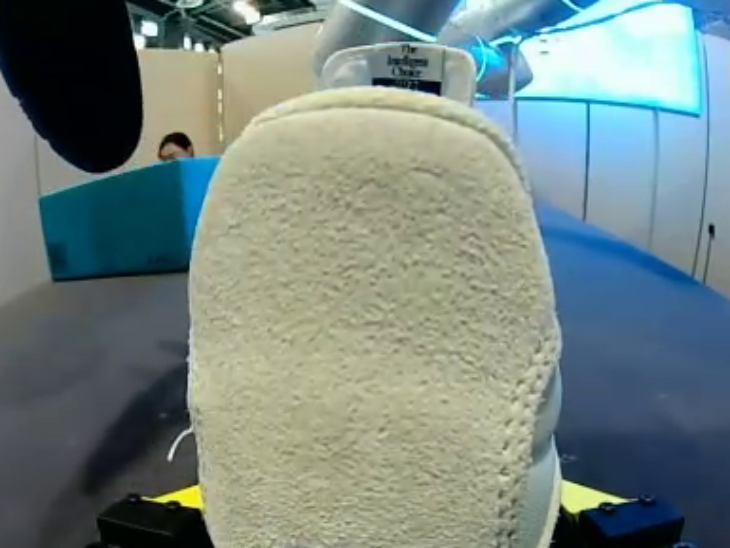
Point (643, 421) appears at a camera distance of 155mm.
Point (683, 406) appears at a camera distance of 160mm.
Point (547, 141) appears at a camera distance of 1982mm.
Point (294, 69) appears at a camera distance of 2412mm.
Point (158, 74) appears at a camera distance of 2207mm.
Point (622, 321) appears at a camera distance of 275mm.
